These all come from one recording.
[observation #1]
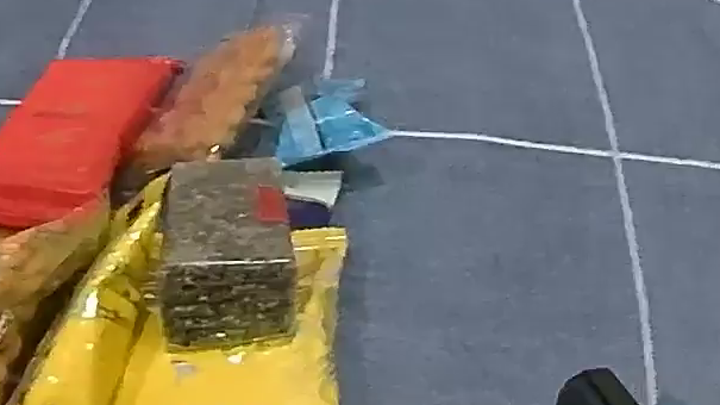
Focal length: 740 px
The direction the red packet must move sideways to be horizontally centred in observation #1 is right.
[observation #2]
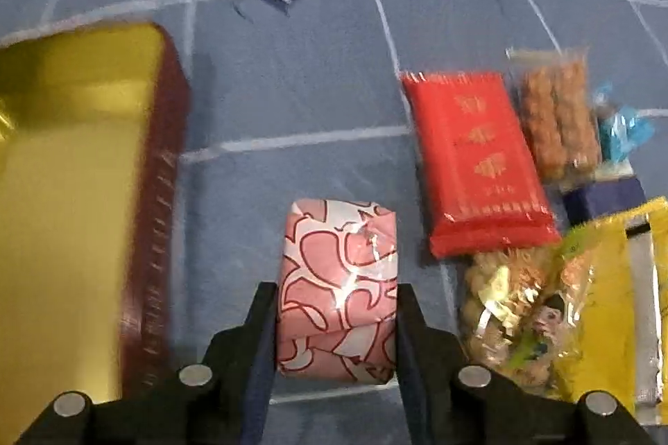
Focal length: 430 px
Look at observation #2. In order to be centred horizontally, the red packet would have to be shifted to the left.
